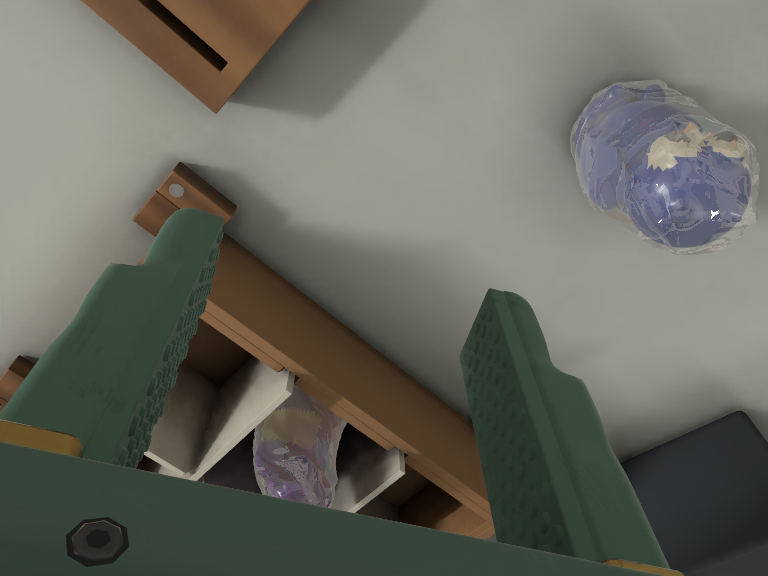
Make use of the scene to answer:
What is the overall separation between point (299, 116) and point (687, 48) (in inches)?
6.07

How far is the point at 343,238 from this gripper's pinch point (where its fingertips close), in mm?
152

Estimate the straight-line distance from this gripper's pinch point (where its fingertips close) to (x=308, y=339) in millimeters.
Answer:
141

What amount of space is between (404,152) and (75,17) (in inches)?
5.32

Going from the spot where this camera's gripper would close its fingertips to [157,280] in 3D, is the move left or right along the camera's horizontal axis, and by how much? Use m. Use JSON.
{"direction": "left", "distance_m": 0.030}

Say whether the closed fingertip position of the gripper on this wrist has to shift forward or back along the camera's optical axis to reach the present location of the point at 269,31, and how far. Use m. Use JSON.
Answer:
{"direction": "forward", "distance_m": 0.088}

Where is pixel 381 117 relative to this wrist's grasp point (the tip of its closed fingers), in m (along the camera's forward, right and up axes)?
(0.124, 0.007, 0.070)

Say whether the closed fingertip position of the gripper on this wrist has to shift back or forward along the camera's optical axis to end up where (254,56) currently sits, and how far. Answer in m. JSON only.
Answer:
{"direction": "forward", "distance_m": 0.092}

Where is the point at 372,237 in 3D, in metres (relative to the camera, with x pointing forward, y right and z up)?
(0.302, -0.005, 0.022)

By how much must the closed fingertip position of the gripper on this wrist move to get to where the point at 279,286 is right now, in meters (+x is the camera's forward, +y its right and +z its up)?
(0.150, -0.039, 0.001)

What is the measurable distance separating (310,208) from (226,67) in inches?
2.80

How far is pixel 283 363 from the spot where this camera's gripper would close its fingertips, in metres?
0.126

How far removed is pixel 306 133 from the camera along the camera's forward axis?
279 mm

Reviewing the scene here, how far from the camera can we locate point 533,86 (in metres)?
0.271

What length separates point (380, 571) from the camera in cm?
6.1

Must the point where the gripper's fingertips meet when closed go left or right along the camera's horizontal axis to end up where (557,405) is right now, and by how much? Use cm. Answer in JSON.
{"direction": "right", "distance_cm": 3.8}

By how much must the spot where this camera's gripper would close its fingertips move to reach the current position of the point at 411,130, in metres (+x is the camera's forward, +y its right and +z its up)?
(0.127, 0.019, 0.065)

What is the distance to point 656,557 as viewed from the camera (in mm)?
92

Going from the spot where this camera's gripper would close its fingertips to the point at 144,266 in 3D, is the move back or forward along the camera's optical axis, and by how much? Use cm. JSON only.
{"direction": "back", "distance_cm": 3.7}

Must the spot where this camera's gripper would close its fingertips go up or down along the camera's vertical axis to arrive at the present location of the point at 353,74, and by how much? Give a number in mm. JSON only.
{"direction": "up", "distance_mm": 84}
